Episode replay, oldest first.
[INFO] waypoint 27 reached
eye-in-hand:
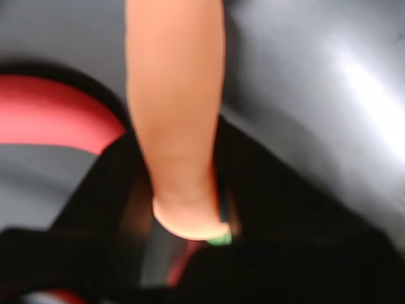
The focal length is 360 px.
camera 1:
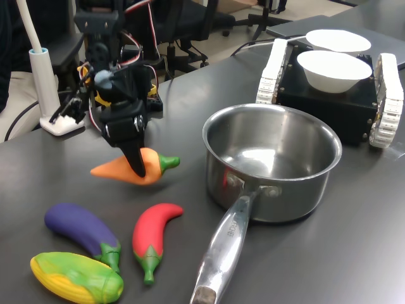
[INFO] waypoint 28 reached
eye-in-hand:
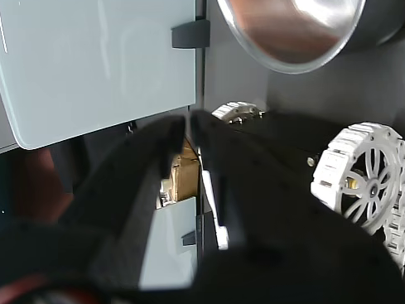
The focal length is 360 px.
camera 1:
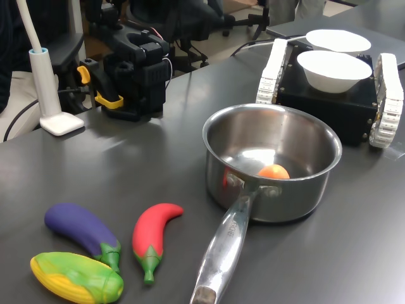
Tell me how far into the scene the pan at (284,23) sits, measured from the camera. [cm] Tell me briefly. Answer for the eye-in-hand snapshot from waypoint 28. Around 35.4 cm.
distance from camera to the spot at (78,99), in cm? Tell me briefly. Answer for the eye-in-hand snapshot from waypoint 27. 16.4 cm.
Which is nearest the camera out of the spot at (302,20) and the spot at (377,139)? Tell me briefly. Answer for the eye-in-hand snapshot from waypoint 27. The spot at (302,20), it seems.
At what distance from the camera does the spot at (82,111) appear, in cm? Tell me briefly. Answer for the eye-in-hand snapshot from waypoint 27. Roughly 16.3 cm.
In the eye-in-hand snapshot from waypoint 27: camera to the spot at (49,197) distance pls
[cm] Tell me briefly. Looks like 27.1 cm.
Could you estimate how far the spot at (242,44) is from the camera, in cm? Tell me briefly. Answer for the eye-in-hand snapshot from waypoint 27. Around 14.7 cm.
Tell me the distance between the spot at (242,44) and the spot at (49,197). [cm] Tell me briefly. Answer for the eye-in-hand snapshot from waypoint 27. They're about 20.7 cm apart.
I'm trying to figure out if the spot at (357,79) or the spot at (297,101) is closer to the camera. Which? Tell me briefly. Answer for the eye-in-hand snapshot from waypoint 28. Pretty sure it's the spot at (357,79).
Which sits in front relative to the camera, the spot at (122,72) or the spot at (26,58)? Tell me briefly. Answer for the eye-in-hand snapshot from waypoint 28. Pretty sure it's the spot at (26,58).
